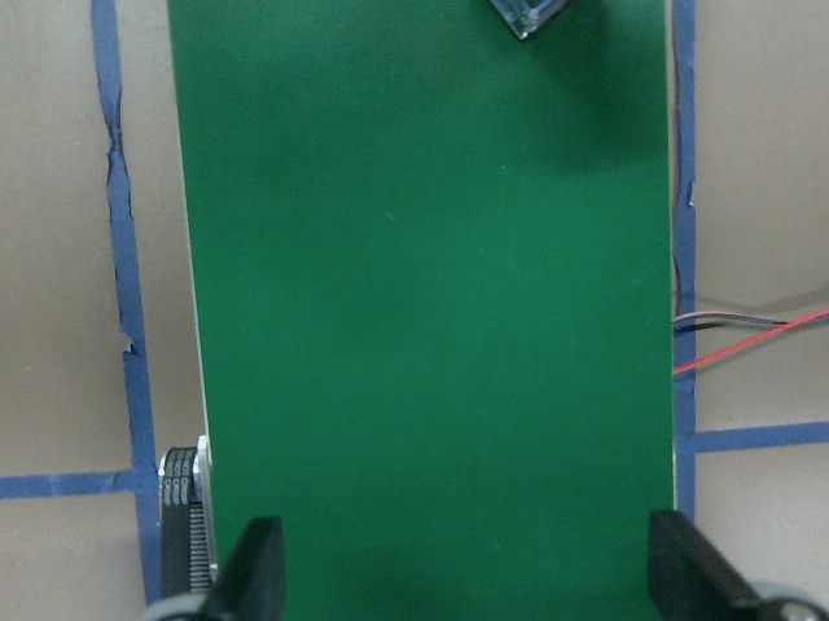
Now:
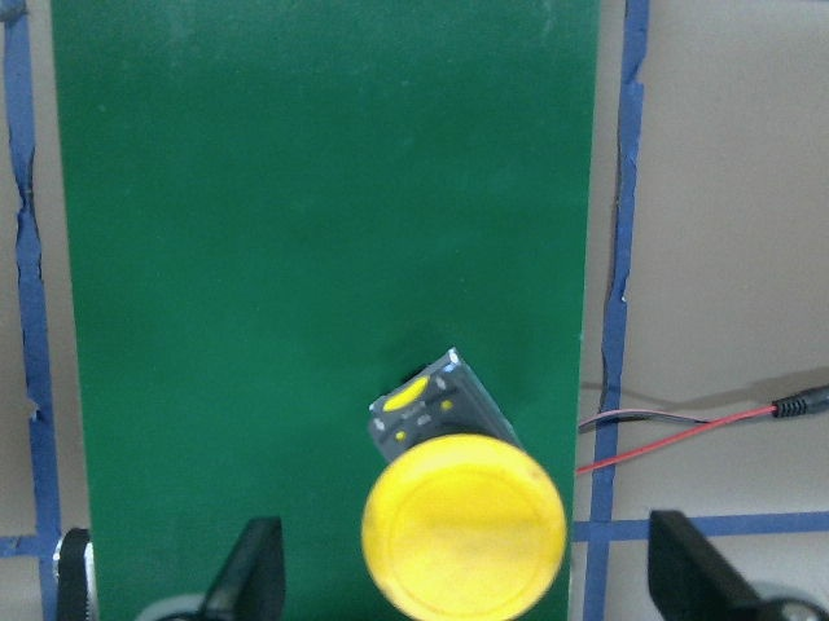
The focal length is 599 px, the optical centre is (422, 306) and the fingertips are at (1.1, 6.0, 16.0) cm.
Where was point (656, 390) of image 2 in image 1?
[731, 294]
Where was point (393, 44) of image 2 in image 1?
out of view
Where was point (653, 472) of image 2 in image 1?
[734, 378]
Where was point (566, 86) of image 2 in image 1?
out of view
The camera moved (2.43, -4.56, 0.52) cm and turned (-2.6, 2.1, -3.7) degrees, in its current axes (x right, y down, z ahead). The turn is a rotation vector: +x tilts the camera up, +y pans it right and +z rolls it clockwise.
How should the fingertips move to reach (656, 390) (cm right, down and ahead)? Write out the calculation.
Match in image 1: (731, 294)
Lens distortion: small
Without the rotation = (731, 294) rotated by (2.6, -2.1, 3.7) degrees = (705, 286)
Parallax in y = 286 - 390 = -104 px
Pixels from centre = 286 - 306 = -20 px
Depth = (focal length * move down - pixels from centre * move ahead) / parallax = (599 * (-4.56) - (-20) * 0.52) / (-104) = (-2731.44 - (-10.4)) / (-104) = -2721.04 / (-104) = 26.2 cm
Right of the camera = (x - centre x) * depth / focal length = (656 - 422) * 26.2 / 599 = 10.2 cm
Down from the camera = (y - centre y) * depth / focal length = (390 - 306) * 26.2 / 599 = 3.7 cm
From the fingertips = (right, down, depth) - fingertips = (10.2, 3.7, 26.2) - (1.1, 6.0, 16.0) = (9.1, -2.3, 10.2) cm
Would closing now pinch that exact spot? no
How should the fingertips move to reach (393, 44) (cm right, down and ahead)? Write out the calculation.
Match in image 1: out of view, so can't triangulate
Estimated depth ~ 16.6 cm
Right of the camera = (x - centre x) * depth / focal length = (393 - 422) * 16.6 / 599 = -0.8 cm
Down from the camera = (y - centre y) * depth / focal length = (44 - 306) * 16.6 / 599 = -7.3 cm
From the fingertips = (right, down, depth) - fingertips = (-0.8, -7.3, 16.6) - (1.1, 6.0, 16.0) = (-1.9, -13.3, 0.6) cm
Would closing now pinch that exact spot? no
